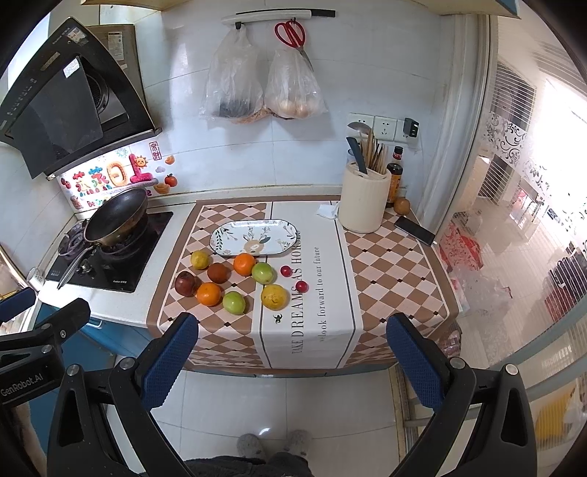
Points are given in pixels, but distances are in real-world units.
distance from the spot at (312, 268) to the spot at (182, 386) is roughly 111 centimeters
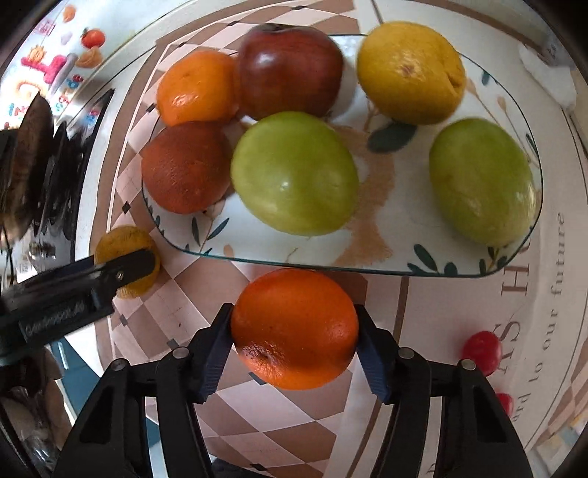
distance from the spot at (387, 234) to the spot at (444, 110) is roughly 7 centimeters
